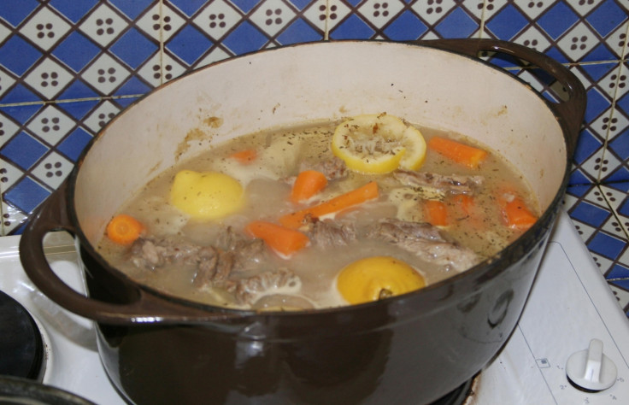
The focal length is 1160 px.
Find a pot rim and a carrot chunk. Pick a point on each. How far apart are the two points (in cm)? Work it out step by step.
Pot rim: pixel (460, 278), depth ≈ 64.7 cm
Carrot chunk: pixel (332, 205), depth ≈ 84.3 cm
Gap in the image plane ≈ 7.9 cm
Depth gap = 84.3 − 64.7 = 19.6 cm
Total distance = √(gap in the image plane² + depth gap²) = √(7.9² + 19.6²) = 21.1 cm
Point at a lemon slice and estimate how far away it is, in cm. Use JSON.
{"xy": [379, 143], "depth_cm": 88.5}
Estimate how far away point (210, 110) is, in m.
0.871
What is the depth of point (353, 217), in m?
0.836
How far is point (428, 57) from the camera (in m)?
0.874
